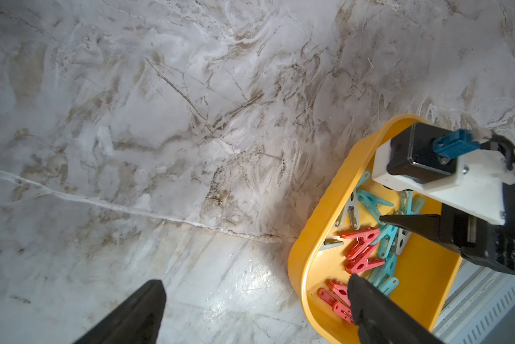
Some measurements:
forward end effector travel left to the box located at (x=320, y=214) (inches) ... 4.3
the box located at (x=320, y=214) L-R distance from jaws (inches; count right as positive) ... +2.7
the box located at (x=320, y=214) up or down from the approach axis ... down
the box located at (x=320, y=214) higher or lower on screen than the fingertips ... higher
